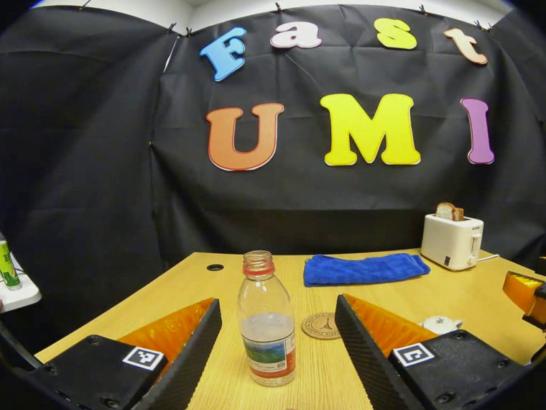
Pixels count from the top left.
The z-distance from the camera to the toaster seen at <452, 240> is 47 centimetres.
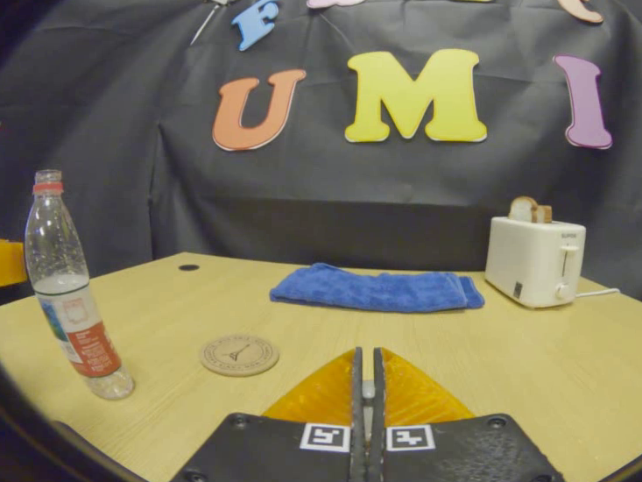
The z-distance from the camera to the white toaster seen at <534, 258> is 39 centimetres.
